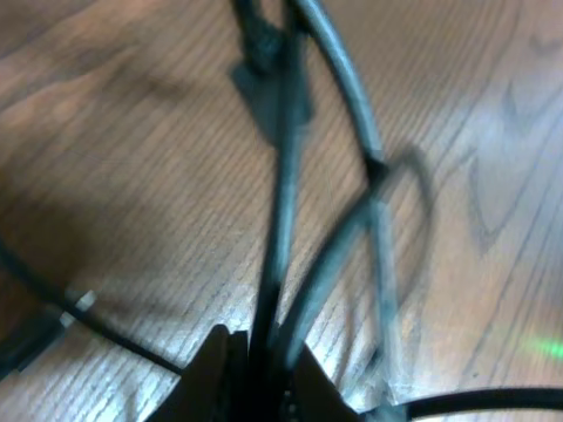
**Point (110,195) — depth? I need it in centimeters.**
13.9 centimeters

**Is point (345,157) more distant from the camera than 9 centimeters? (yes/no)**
Yes

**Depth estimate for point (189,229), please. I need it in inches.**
6.0 inches

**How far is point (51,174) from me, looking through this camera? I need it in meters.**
0.130 meters

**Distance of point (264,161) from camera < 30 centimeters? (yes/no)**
Yes

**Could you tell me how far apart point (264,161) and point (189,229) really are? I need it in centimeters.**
4.7 centimeters

